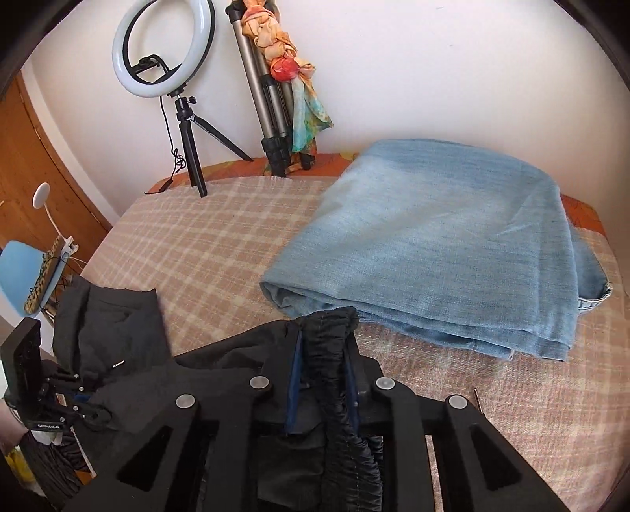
Camera-to-point <336, 361> range? In centimetres, please. No need to be exact. Digits only.
10
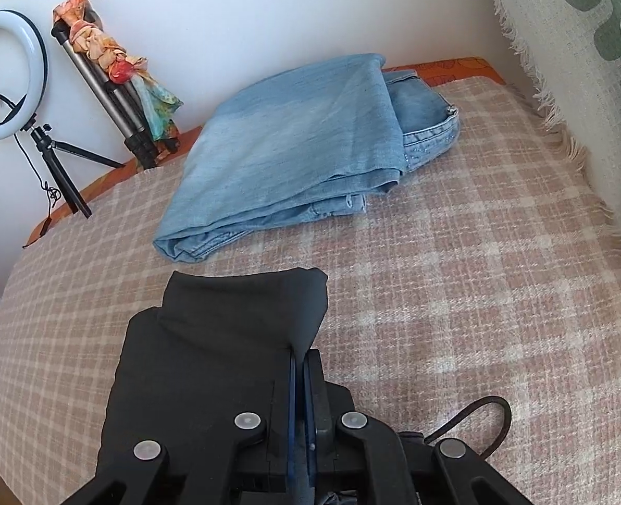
Camera-to-point <115, 120> range? In centimetres, please. No need to be exact. Digits only.
38
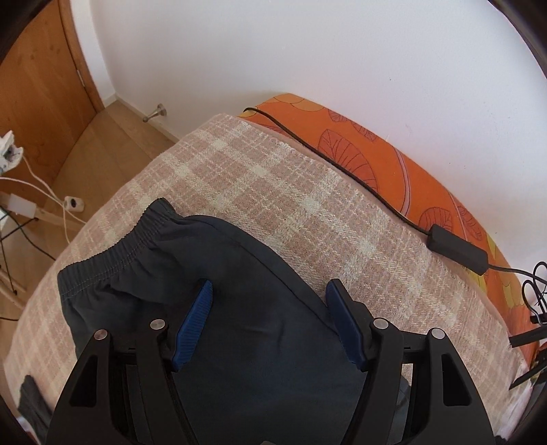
Camera-to-point <350, 305> range? In centimetres, please. No need to be exact. Digits only.
8
